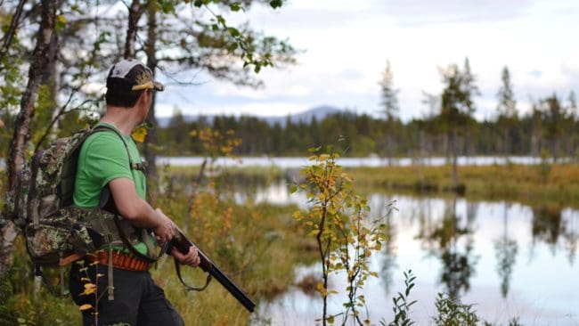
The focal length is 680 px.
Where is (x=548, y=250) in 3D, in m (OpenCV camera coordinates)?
(7.05, 2.39, 18.61)

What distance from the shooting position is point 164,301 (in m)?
3.59

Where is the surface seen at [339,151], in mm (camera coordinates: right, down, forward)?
(372, -82, 5055)

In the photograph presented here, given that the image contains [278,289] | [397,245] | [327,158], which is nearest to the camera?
[327,158]

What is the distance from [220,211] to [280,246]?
4117 millimetres

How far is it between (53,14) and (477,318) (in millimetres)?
4403

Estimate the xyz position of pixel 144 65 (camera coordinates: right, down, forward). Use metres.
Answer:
(-0.73, -0.49, 3.44)

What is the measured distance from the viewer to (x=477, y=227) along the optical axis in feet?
78.3

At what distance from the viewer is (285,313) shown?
1044cm

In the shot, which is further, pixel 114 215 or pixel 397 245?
pixel 397 245

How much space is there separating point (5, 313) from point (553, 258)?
15.1 metres

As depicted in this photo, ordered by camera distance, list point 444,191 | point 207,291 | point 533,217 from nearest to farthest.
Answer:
point 207,291 < point 533,217 < point 444,191

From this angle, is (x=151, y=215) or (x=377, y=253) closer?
(x=151, y=215)

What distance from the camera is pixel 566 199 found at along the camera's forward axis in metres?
34.8

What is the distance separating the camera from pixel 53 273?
7238mm

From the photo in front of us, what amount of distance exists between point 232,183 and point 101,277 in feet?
37.9

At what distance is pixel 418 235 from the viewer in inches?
857

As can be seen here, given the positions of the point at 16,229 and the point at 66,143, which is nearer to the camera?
the point at 66,143

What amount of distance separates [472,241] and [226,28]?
1692 cm

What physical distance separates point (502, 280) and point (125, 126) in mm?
12748

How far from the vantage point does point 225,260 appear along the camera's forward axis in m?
11.3

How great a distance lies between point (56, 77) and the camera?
567 inches

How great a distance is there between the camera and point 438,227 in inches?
930
